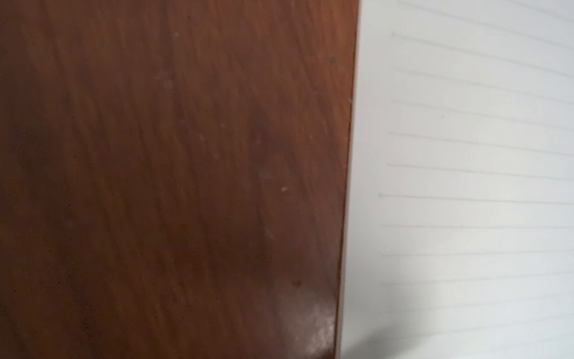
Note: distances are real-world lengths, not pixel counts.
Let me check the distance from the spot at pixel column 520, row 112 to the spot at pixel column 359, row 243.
68 mm

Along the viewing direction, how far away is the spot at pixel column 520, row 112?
110 mm

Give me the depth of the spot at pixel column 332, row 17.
95 mm

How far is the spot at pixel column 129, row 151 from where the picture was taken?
88 mm

